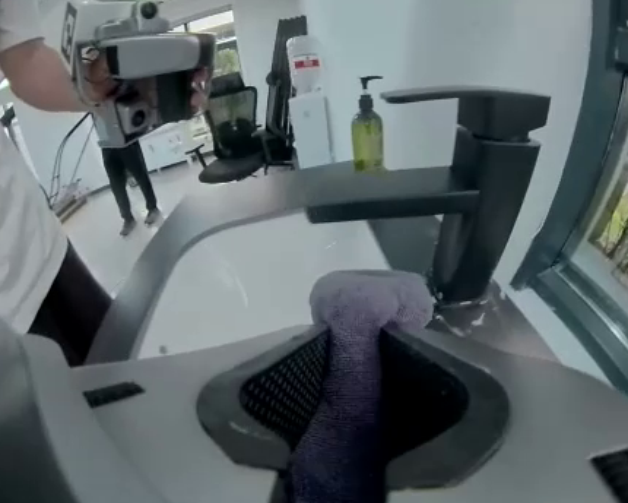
Operator: How far does the camera sit from the black faucet at (485, 192), in centimeters?
Robot: 10.5cm
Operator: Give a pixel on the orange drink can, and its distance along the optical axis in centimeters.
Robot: The camera can't see the orange drink can from here.
Operator: please estimate depth for the point at (273, 275)
(in centimeters)
Robot: 29.6cm
